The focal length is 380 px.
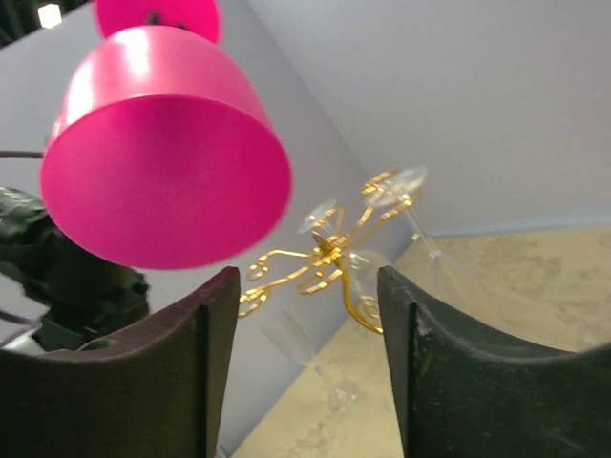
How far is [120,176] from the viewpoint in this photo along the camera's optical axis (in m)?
0.121

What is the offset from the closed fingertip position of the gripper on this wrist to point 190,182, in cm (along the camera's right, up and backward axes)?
(-4.0, 3.3, 2.3)

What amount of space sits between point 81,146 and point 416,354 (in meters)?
0.114

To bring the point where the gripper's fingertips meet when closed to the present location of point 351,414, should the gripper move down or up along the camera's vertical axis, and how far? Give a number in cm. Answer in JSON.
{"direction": "down", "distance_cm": 30.4}

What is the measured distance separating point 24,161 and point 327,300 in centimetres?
71.6

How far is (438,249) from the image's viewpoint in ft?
3.047

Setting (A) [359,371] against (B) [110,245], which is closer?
(B) [110,245]

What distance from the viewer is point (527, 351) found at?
0.065 meters

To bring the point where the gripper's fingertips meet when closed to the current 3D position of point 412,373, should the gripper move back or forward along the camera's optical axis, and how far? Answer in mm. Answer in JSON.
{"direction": "back", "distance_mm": 49}

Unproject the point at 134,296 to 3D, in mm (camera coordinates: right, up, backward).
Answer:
(-151, -53, -316)

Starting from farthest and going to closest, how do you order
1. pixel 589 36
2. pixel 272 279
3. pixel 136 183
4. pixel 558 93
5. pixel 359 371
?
1. pixel 272 279
2. pixel 359 371
3. pixel 558 93
4. pixel 589 36
5. pixel 136 183

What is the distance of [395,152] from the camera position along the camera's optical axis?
36.39 inches

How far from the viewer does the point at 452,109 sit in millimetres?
732

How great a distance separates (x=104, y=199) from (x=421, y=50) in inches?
28.02

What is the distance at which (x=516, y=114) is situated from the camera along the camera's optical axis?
651 millimetres

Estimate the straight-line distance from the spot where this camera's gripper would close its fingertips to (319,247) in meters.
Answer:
0.275

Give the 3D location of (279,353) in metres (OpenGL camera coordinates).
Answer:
(-0.077, -0.284, -0.891)

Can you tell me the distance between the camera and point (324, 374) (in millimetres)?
814

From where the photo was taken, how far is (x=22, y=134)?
721 mm

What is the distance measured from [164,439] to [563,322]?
612mm

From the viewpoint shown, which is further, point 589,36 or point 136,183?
point 589,36

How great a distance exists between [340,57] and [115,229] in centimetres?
82.1

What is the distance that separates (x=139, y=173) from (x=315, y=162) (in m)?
0.880

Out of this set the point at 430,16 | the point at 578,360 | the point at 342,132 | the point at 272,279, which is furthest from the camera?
the point at 342,132

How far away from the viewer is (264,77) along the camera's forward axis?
0.927 m

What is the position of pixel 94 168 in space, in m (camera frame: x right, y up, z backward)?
(-0.069, 0.021, -0.118)

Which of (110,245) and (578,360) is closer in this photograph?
(578,360)
